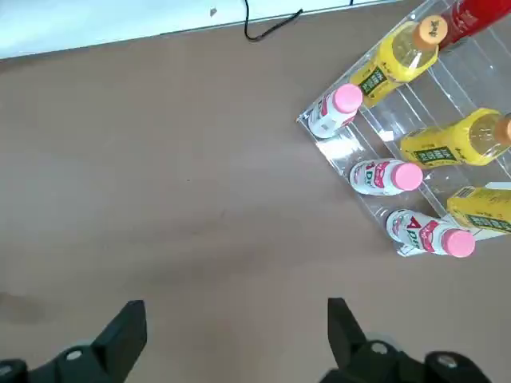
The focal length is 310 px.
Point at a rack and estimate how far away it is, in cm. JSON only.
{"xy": [469, 79], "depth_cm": 56.4}
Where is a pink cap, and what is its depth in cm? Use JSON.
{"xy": [458, 242], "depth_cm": 43.0}
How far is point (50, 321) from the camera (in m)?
0.663
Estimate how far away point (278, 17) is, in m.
0.615
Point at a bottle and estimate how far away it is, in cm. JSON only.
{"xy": [407, 52], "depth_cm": 35.0}
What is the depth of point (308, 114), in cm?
60.5
